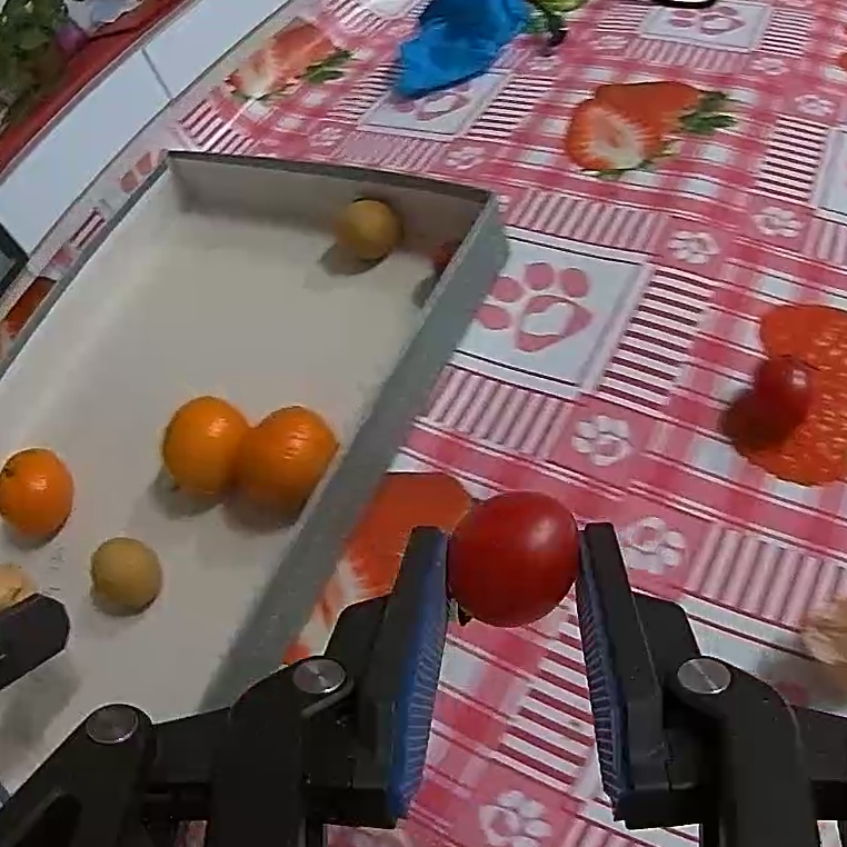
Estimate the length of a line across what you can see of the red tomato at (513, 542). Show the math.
Real size ≈ 2.4 cm
Edge pixels: (513, 492), (513, 625)
Apparent size = 625 - 492 = 133 px
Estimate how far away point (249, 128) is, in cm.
38.8
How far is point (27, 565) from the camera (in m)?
0.237
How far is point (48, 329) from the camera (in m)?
0.290
